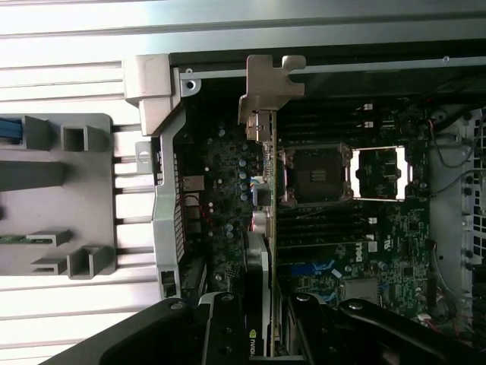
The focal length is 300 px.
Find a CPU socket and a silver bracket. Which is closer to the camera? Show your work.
CPU socket: at (316, 170), depth ≈ 36.7 cm
Silver bracket: at (153, 85), depth ≈ 21.1 cm
Depths: 21.1 < 36.7
Closer: silver bracket
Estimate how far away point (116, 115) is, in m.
0.377
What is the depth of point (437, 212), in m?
0.387
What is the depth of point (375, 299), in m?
0.380
